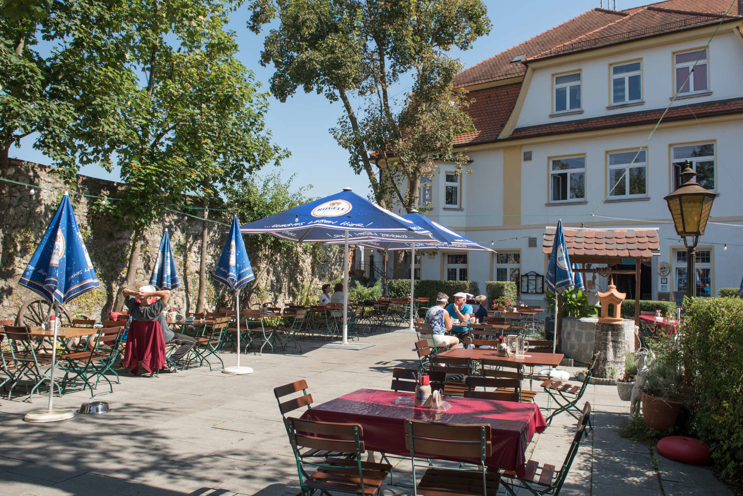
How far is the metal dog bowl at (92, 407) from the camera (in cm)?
604.7
